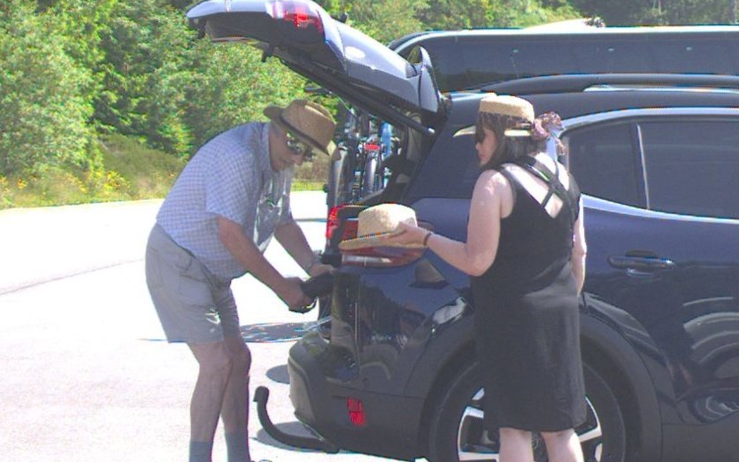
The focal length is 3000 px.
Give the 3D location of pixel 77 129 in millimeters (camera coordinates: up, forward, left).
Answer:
(2421, 72668, 7058)

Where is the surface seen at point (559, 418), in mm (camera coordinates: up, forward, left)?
(-621, 9980, -635)

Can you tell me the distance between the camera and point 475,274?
991cm

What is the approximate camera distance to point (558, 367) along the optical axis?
997 centimetres

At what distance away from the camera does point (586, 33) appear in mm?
53444

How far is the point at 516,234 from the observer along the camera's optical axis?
32.5ft

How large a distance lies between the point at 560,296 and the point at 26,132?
6414 cm

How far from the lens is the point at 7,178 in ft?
227

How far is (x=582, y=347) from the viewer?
999 cm

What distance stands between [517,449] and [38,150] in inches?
2553

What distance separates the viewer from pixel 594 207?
9.99m

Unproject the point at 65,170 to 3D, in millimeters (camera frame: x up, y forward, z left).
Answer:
(1506, 74485, 7523)

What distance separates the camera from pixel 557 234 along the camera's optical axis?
991cm

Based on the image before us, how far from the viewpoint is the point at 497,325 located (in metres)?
9.97
